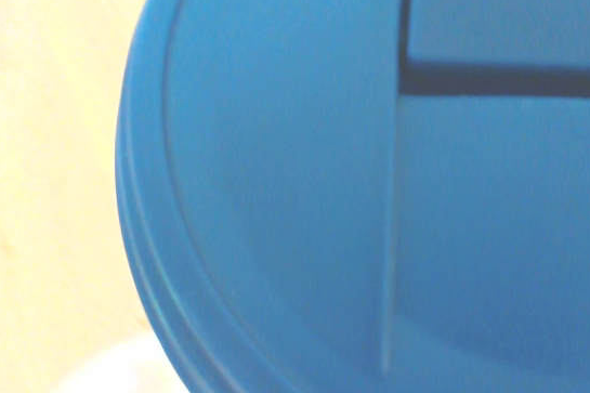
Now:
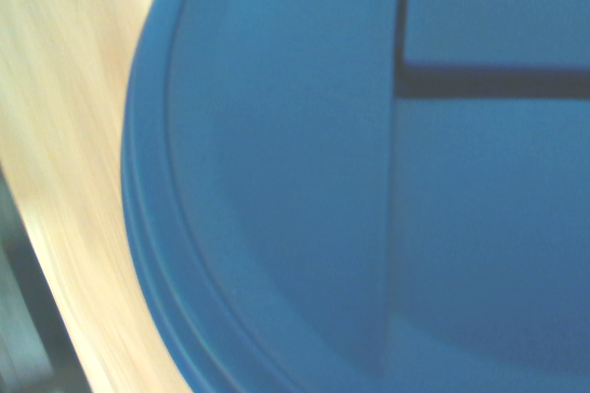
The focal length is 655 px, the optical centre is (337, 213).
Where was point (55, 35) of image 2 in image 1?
out of view
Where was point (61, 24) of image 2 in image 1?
out of view
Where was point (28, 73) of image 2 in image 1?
out of view
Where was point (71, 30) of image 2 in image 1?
out of view
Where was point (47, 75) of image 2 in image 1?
out of view
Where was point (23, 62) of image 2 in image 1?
out of view
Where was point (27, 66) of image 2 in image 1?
out of view
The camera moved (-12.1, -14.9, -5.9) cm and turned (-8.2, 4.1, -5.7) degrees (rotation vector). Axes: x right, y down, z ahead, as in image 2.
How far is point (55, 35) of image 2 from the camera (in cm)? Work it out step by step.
In image 1: out of view, so can't triangulate
Estimated depth ≈ 52.8 cm
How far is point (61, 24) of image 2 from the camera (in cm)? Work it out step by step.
In image 1: out of view, so can't triangulate
Estimated depth ≈ 52.8 cm
